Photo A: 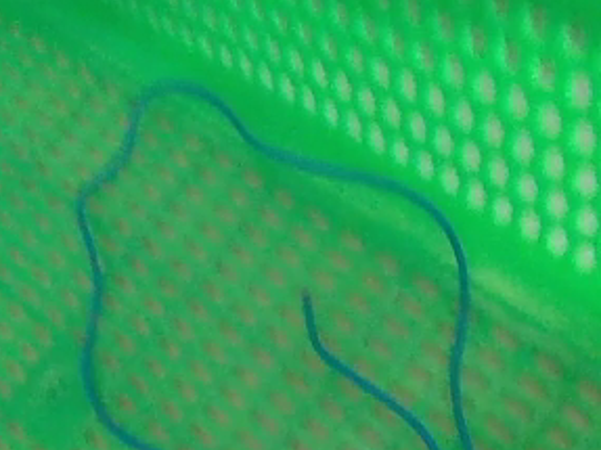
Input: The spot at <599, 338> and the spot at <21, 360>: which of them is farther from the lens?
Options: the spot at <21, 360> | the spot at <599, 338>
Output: the spot at <21, 360>
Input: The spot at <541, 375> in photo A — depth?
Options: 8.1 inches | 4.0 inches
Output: 8.1 inches
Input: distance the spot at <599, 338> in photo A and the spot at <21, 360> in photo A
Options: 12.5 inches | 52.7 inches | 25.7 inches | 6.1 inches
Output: 6.1 inches
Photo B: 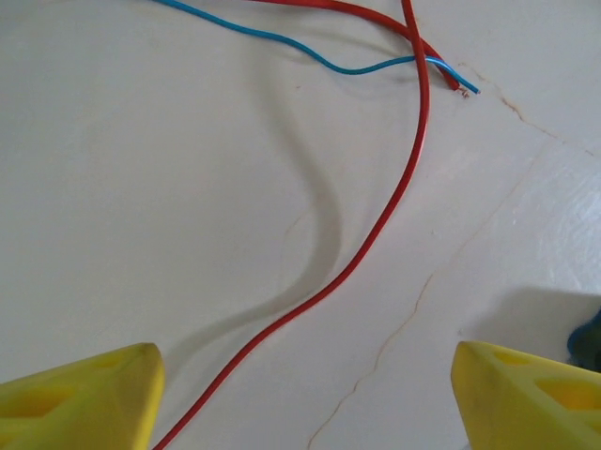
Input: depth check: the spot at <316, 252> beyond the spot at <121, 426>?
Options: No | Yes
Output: Yes
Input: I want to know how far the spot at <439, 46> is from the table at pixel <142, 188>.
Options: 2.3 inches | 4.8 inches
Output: 4.8 inches
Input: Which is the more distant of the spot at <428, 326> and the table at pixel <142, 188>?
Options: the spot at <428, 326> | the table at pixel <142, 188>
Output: the spot at <428, 326>
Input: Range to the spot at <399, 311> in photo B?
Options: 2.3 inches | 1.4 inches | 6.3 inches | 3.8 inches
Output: 6.3 inches
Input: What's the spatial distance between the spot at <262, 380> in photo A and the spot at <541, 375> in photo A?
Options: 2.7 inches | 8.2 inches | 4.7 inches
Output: 2.7 inches
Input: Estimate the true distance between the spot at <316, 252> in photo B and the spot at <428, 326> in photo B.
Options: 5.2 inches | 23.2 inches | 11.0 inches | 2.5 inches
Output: 2.5 inches
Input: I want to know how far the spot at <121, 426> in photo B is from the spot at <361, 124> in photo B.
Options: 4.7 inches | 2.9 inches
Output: 4.7 inches
